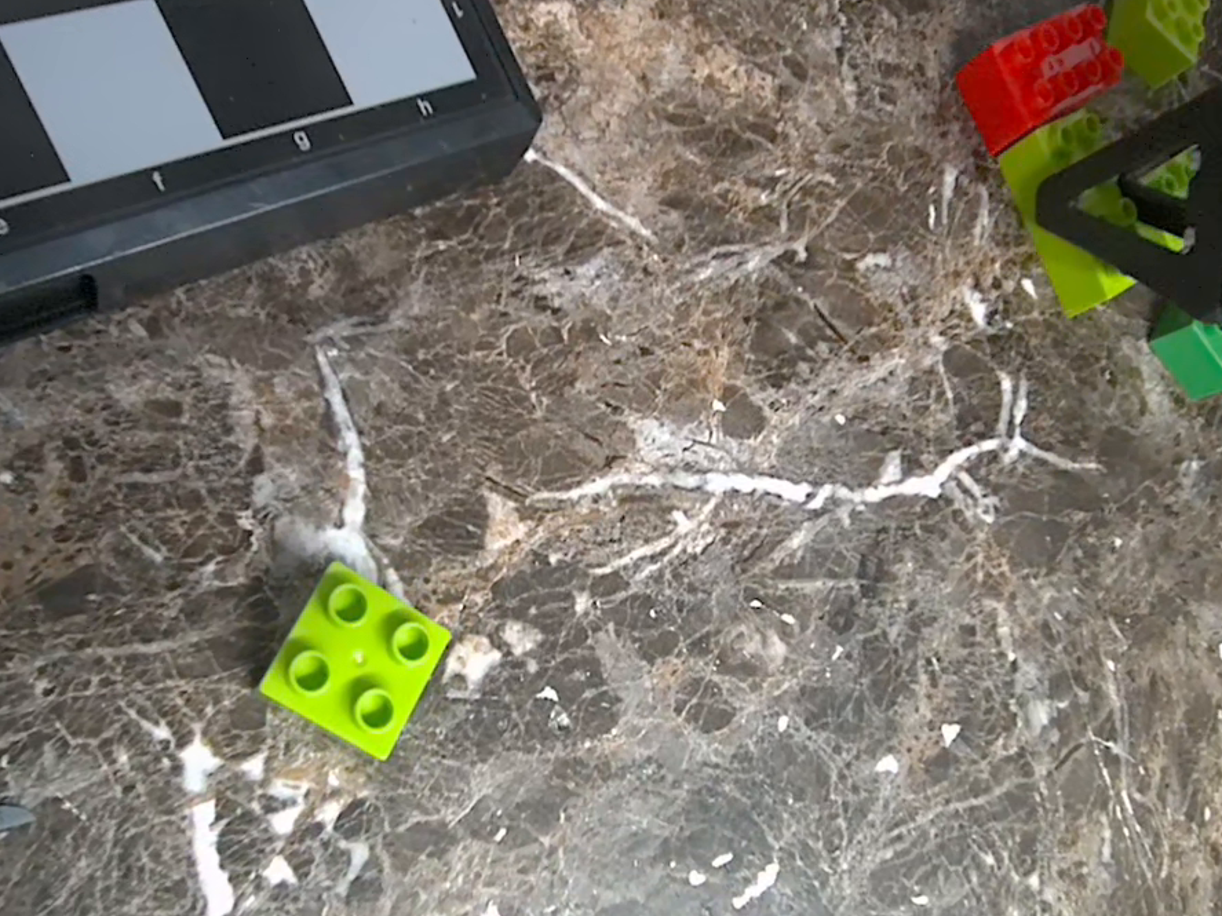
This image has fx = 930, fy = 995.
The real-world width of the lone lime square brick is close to 3 centimetres.
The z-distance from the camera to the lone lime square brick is 21 centimetres.
